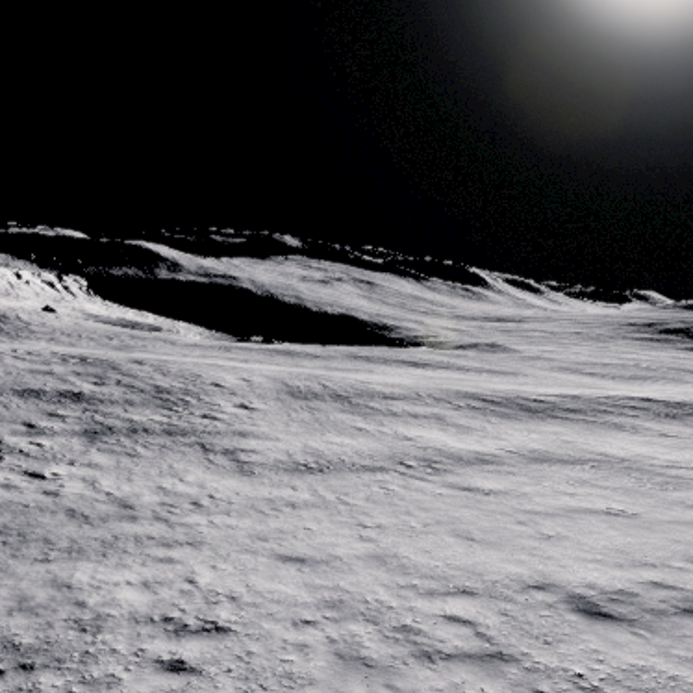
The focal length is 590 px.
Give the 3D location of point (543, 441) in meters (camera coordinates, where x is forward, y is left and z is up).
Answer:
(26.79, -9.23, -4.57)

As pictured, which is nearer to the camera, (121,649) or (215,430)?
(121,649)

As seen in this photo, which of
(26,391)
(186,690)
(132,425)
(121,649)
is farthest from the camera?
(26,391)

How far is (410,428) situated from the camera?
28056 mm

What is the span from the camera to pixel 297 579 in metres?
10.3

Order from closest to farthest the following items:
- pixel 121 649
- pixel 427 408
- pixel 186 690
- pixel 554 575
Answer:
pixel 186 690 → pixel 121 649 → pixel 554 575 → pixel 427 408

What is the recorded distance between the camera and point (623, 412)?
120ft

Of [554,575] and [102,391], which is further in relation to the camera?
[102,391]

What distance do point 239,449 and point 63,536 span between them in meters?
9.34

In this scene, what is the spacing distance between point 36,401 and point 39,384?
11.7ft

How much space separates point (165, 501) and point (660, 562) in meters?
12.0

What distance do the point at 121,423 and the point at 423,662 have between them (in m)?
20.4

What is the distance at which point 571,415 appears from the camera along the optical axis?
34454mm

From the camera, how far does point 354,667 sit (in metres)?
7.22

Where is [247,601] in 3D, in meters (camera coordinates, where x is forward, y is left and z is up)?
(9.36, 1.64, -4.25)

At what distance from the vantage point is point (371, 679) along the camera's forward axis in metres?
6.94

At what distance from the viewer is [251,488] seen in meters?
16.9

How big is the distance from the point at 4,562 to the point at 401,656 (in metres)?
8.15

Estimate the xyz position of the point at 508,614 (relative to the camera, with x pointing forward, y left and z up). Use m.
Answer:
(8.73, -2.58, -4.27)

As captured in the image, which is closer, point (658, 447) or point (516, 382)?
point (658, 447)

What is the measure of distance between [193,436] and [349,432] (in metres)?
6.74

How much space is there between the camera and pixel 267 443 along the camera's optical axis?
23.0 m

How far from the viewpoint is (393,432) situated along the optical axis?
88.4ft
